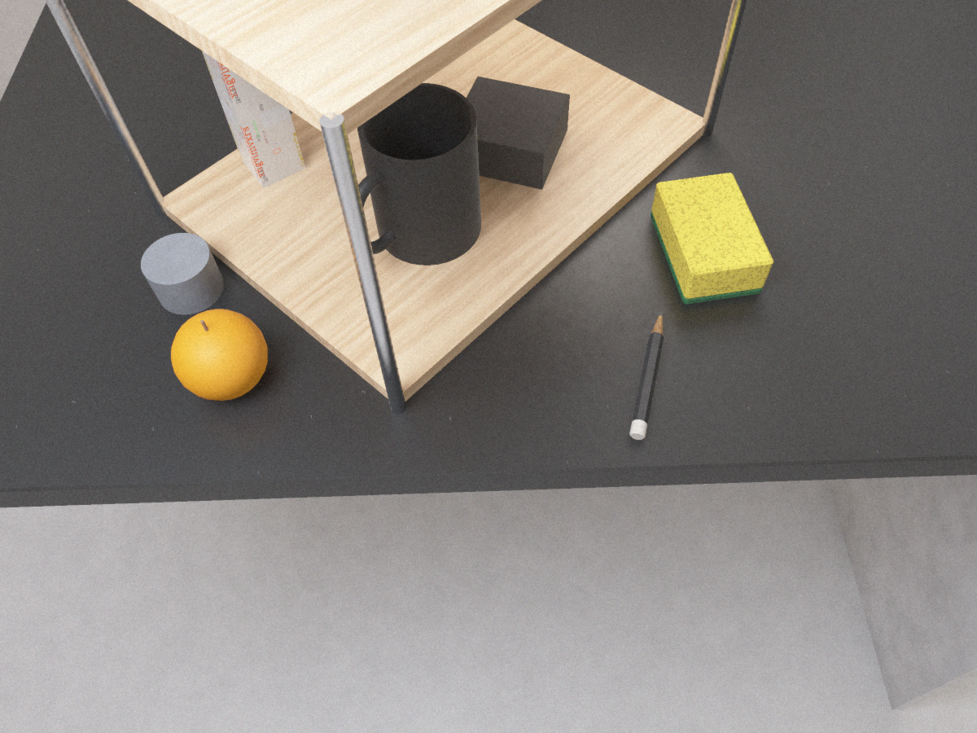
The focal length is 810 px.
* **the surface at x=112, y=56 depth (from camera):** 829mm.
* **the sponge at x=710, y=239 range from camera:** 623mm.
* **nearer of the surface at x=894, y=595 and the mug at x=426, y=190:** The mug at x=426, y=190.
* **the surface at x=251, y=182 camera depth:** 706mm.
* **range to the cylinder at x=182, y=273:** 618mm.
* **camera depth of the surface at x=672, y=147:** 716mm.
* **lens-to-box at x=518, y=130 distance:** 674mm.
* **measured depth of the surface at x=621, y=111:** 745mm.
